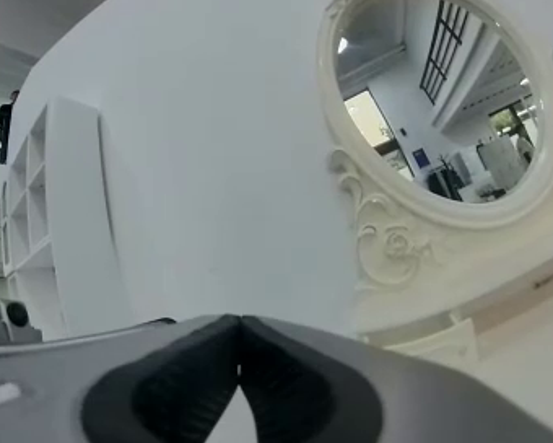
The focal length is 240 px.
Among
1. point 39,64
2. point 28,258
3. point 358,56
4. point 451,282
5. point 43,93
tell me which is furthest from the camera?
point 39,64

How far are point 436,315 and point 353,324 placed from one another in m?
0.134

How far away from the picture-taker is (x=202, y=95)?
708 mm

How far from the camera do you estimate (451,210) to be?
43.5 cm

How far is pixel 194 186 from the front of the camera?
0.717 meters

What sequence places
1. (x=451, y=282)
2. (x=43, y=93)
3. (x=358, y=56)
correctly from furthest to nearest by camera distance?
(x=43, y=93), (x=358, y=56), (x=451, y=282)

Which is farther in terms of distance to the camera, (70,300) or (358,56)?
(70,300)

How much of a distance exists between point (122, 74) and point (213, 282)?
1025 mm

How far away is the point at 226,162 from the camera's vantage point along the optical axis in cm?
67.5

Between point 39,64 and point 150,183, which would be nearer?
point 150,183

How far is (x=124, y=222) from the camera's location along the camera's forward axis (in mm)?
838

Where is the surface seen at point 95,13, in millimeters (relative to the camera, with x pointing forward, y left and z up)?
(1072, 1233, 1447)

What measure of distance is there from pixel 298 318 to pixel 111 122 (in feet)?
3.555

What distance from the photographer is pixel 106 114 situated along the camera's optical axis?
91.0 centimetres

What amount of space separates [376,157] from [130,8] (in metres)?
1.475

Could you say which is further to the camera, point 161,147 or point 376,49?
point 161,147

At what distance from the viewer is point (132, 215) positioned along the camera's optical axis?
0.821 metres

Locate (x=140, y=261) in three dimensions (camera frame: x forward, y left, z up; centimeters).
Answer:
(80.0, 48.4, -15.3)

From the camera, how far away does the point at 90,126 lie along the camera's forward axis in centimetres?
87.0

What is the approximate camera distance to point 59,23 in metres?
2.555

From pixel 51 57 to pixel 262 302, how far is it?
263.1cm

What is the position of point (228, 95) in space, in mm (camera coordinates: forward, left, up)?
(674, 139, 383)

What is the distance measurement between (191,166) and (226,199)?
174 millimetres
